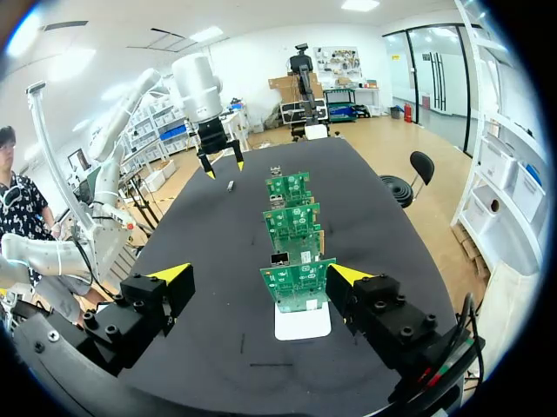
**Does the surface at 301,131 lie farther from the camera than the surface at 168,304?**
Yes.

**Between the surface at 323,111 and the surface at 177,121, which is nearer the lens?**
surface at 323,111

**i need the depth for the surface at 211,123
[centimetres] Roughly is fine. Number only.**
45

